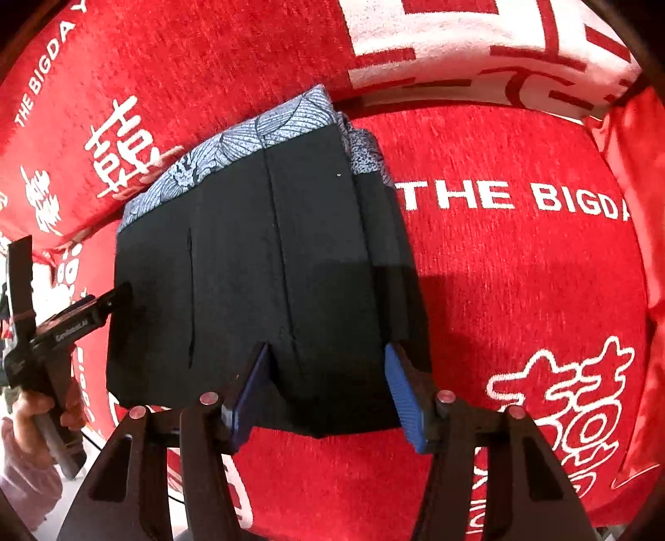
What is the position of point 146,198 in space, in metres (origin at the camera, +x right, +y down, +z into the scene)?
(-0.169, -0.075, 0.182)

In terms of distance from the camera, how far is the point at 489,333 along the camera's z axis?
14.0cm

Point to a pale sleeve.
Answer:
(25,475)

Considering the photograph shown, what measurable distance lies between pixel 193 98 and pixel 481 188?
251mm

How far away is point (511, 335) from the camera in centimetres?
13.4

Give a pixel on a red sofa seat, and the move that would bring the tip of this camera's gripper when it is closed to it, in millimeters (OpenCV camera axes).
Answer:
(520, 291), offset (124, -29, 8)

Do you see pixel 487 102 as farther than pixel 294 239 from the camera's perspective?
Yes

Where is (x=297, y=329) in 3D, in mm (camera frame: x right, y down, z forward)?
(-16, 24, 120)

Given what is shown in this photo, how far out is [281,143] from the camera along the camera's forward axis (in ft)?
0.441

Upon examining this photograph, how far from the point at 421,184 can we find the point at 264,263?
0.126 meters

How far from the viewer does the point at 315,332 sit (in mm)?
117

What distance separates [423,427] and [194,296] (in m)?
0.153

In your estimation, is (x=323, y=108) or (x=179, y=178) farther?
(x=179, y=178)

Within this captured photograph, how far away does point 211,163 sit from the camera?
6.06 inches

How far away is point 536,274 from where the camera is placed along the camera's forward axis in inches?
5.29

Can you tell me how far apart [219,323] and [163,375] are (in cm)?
8.4

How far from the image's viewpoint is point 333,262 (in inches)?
4.69

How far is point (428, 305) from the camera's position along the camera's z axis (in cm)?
15.6
